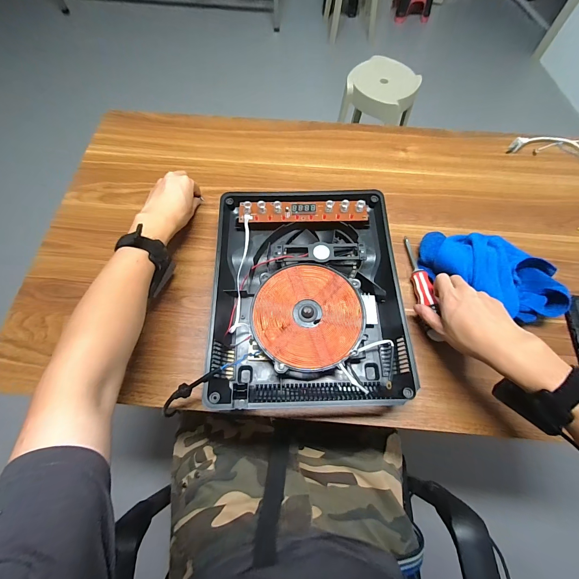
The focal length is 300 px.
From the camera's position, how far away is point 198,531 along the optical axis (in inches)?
19.30

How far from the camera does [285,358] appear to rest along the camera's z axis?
0.398 metres

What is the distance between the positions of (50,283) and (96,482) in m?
0.382

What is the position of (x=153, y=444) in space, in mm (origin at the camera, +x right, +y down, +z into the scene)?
(-399, 456, 885)

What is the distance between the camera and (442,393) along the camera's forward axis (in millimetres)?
431

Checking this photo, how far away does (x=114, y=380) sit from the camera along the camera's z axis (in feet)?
1.052

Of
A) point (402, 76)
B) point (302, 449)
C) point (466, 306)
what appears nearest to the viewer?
point (466, 306)

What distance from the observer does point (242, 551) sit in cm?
44.9

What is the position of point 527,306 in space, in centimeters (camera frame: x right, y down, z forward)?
(35.3, 2.7, 44.7)

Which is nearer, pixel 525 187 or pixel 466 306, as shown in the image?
pixel 466 306

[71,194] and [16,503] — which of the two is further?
[71,194]

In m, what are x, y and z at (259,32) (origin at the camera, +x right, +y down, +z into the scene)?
(-0.214, -1.817, 2.165)

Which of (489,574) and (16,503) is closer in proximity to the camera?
(16,503)

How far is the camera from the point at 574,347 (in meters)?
0.455

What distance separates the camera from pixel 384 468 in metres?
0.542

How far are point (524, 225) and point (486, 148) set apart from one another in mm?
185

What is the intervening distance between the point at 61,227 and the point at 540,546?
173.3 centimetres

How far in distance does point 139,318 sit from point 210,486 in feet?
1.145

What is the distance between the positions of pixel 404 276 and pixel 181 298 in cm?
36.7

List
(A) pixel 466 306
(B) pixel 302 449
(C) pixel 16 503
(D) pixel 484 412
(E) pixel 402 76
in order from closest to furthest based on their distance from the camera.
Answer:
(C) pixel 16 503 < (A) pixel 466 306 < (D) pixel 484 412 < (B) pixel 302 449 < (E) pixel 402 76

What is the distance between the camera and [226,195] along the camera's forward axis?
503 mm

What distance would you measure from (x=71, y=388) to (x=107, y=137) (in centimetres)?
53.7

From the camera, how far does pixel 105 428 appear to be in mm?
292
